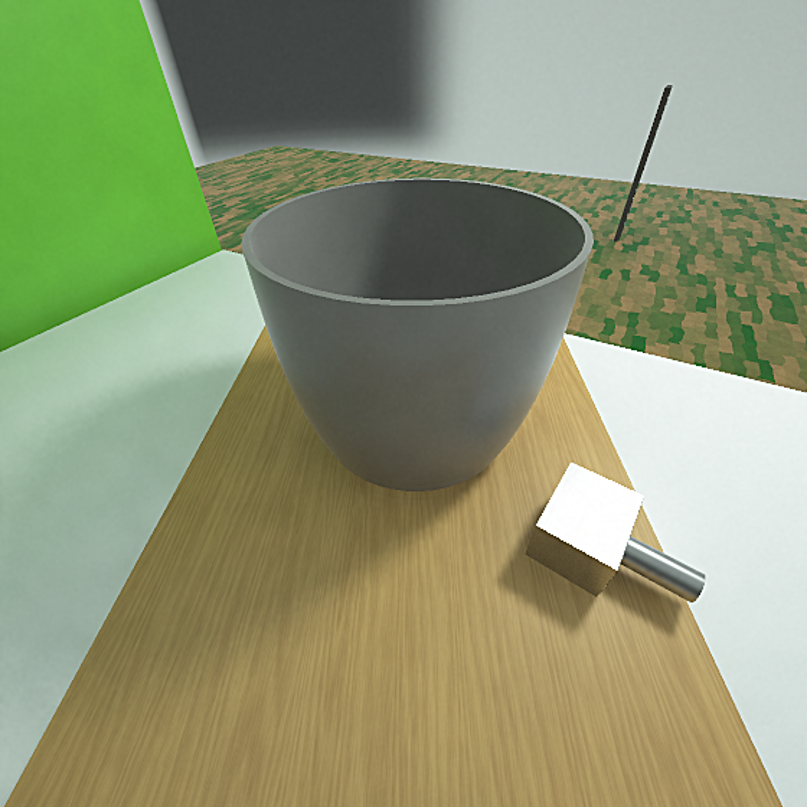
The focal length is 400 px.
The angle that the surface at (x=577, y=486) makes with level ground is 0 degrees.
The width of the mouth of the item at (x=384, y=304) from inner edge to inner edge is 8.2 in.
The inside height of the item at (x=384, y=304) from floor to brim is 6.9 in.
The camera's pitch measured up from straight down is 47 degrees.
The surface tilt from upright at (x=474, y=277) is 6 degrees.
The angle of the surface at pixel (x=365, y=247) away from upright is 3 degrees.
